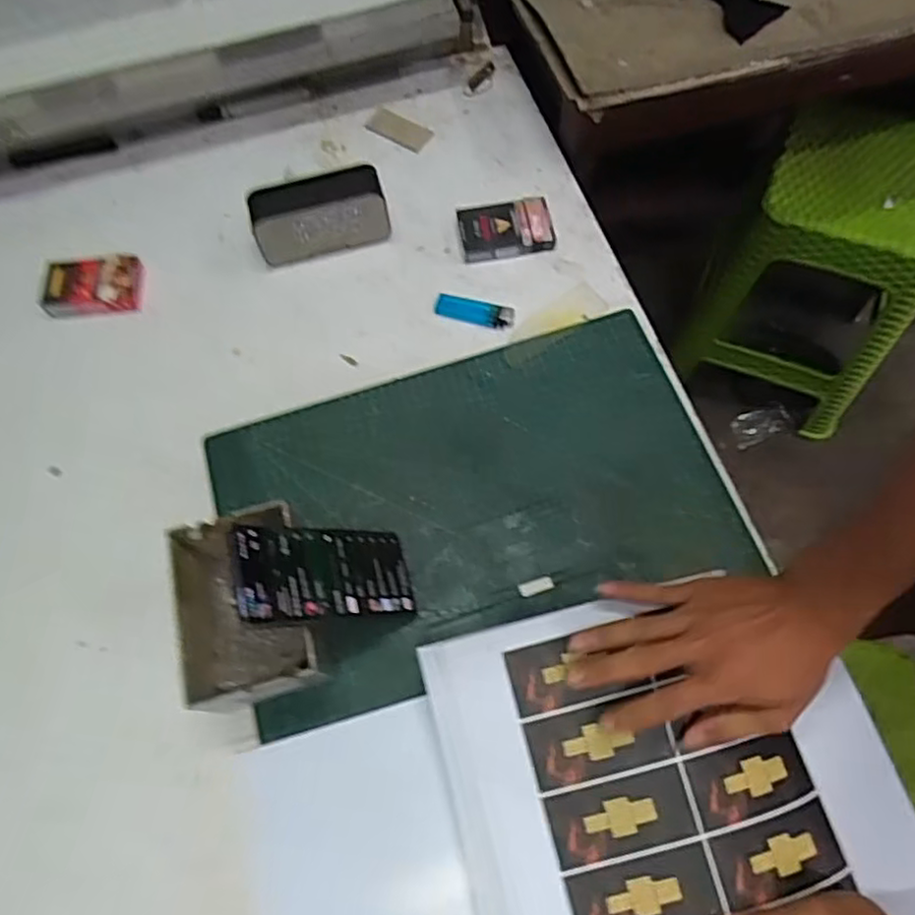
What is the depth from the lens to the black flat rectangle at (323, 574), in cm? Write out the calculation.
Edges: (234, 578), (409, 572)
Physical size across the view ≈ 13.6 cm
Size in pixels = √((409 − 234)² + (578 − 572)²) = 175 px
Focal length ≈ 670 px
Distance from the camera = focal length × physical size ÷ size in pixels = 670 × 13.6 ÷ 175 = 52.1 cm
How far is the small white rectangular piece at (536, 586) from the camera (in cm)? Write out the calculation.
Edges: (519, 592), (553, 581)
Physical size across the view ≈ 3.1 cm
Size in pixels = √((553 − 519)² + (592 − 581)²) = 36 px
Distance from the camera = focal length × physical size ÷ size in pixels = 670 × 3.1 ÷ 36 = 57.7 cm
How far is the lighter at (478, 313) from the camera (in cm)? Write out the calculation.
Edges: (434, 303), (513, 321)
Physical size across the view ≈ 8.4 cm
Size in pixels = √((513 − 434)² + (321 − 303)²) = 81 px
Distance from the camera = focal length × physical size ÷ size in pixels = 670 × 8.4 ÷ 81 = 69.5 cm
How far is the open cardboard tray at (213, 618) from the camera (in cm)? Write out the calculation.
Edges: (219, 517), (254, 702)
Physical size across the view ≈ 15.1 cm
Size in pixels = √((254 − 219)² + (702 − 517)²) = 188 px
Distance from the camera = focal length × physical size ÷ size in pixels = 670 × 15.1 ÷ 188 = 53.8 cm
